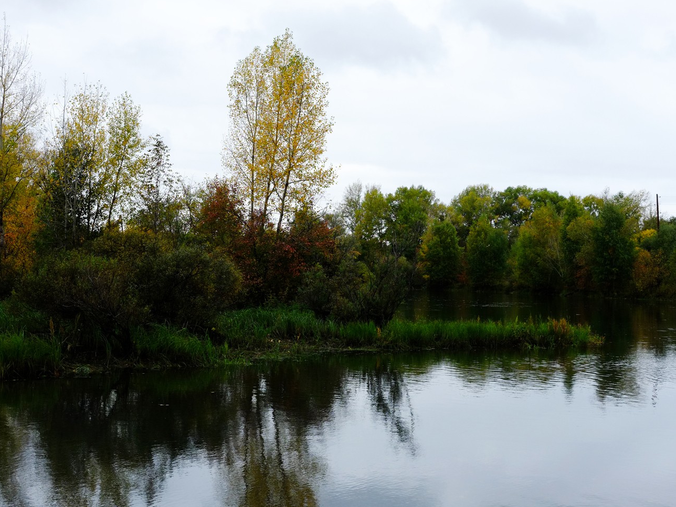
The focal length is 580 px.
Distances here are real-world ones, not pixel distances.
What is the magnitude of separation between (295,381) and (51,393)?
4.70 meters

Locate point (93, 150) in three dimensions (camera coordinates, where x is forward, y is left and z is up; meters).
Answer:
(24.14, 10.14, 4.28)

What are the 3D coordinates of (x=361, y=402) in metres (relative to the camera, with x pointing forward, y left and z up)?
(10.53, -0.43, -2.70)

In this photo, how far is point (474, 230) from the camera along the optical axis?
259 ft

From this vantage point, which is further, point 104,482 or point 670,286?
point 670,286

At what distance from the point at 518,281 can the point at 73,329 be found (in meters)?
63.6

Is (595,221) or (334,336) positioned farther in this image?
(595,221)

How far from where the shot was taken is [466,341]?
18172 millimetres

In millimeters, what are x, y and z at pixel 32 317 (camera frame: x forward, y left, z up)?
(13480, 7098, -1481)

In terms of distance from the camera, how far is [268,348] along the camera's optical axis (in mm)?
16088

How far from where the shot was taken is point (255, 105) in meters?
24.7

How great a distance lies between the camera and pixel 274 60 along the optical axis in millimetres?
24367

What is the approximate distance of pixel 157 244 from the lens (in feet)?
50.8

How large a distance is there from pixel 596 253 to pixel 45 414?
187 feet

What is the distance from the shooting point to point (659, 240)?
5424 centimetres

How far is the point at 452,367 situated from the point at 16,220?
20966mm

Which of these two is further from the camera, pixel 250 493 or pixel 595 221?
pixel 595 221

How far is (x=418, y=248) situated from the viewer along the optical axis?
21.0 meters

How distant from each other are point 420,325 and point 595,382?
629cm

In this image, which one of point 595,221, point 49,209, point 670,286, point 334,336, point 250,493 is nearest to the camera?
point 250,493

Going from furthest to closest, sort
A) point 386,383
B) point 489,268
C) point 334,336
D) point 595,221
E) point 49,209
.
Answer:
1. point 489,268
2. point 595,221
3. point 49,209
4. point 334,336
5. point 386,383

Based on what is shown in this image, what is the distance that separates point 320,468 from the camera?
6.88 m

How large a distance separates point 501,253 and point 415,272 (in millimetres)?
61412
